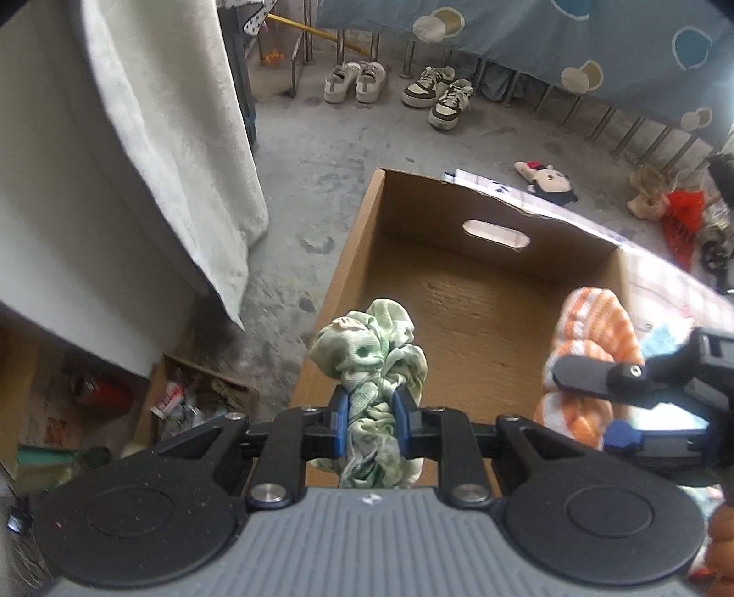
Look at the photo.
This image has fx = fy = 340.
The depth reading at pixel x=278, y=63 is 114.2 centimetres.
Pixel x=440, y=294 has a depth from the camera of 40.7 centimetres.
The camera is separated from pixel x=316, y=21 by 101.3 centimetres.
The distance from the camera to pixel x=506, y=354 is 38.4 centimetres.
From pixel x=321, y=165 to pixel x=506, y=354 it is 85.6 centimetres.
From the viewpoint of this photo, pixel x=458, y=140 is 108.3 centimetres away.
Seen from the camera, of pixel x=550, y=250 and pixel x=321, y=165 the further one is pixel x=321, y=165.
